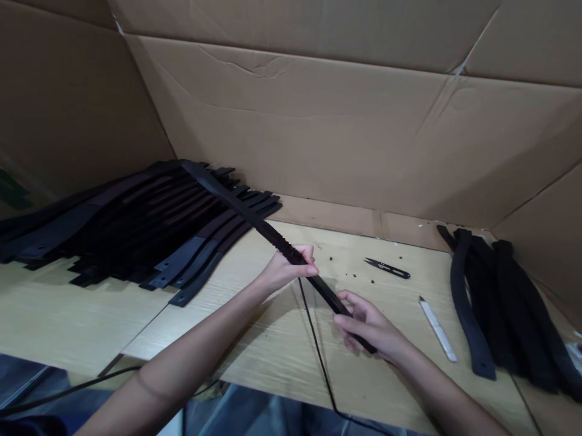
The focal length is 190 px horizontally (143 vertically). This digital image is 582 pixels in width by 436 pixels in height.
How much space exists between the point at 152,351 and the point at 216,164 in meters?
0.603

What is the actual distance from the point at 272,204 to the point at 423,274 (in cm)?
46.4

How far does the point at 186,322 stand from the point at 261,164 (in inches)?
20.93

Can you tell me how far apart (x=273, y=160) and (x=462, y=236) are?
2.010 ft

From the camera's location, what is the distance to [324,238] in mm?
481

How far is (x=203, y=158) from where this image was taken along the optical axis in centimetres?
65.3

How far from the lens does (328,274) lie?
0.392 m

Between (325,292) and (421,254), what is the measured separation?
335 millimetres

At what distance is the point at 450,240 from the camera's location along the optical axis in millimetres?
487

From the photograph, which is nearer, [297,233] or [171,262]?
[171,262]

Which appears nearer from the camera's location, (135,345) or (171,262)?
(135,345)

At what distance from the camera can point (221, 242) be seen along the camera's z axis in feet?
1.452

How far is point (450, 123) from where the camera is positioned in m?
0.386

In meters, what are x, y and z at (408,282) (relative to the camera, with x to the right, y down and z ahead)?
(0.249, 0.184, 0.371)

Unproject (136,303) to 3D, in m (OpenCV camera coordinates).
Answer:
(-0.247, 0.186, 0.345)

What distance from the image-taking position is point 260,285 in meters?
0.269

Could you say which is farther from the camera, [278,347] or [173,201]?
[173,201]

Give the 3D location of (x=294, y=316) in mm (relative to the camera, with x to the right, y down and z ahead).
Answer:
(8, 219, 316)

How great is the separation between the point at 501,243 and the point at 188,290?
740mm

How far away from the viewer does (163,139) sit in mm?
650

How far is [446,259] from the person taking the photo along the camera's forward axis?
0.430 meters

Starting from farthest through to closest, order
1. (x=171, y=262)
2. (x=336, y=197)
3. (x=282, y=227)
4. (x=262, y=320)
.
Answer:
(x=336, y=197) > (x=282, y=227) > (x=171, y=262) > (x=262, y=320)

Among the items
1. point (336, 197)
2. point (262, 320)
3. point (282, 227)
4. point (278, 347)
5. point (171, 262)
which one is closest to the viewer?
point (278, 347)
